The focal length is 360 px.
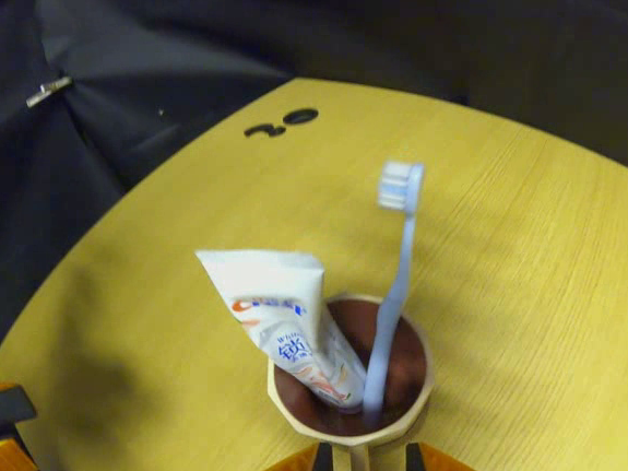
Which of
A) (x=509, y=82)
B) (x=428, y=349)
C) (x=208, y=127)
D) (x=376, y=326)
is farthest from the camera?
(x=208, y=127)

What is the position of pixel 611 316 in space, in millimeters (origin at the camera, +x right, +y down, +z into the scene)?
(242, 63, 205)

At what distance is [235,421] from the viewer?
0.792 ft

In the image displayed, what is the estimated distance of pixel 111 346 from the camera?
32.6 cm

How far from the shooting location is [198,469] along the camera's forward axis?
0.718 feet

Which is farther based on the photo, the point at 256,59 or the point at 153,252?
the point at 256,59

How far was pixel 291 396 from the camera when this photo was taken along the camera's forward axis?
155 millimetres

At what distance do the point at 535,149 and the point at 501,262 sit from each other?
0.195 meters

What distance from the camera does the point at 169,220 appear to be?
0.433m

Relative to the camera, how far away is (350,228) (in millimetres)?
336

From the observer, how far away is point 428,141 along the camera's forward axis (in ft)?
1.297

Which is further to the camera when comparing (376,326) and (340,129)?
(340,129)

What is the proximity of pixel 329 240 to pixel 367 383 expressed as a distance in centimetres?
18.3

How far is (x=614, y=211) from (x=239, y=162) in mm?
459

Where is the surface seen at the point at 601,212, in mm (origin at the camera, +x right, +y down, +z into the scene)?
(286, -43, 271)

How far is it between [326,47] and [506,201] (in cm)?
38.1

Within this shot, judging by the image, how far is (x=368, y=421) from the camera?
0.175m

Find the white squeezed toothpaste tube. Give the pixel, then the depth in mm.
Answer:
(284,315), 118 mm
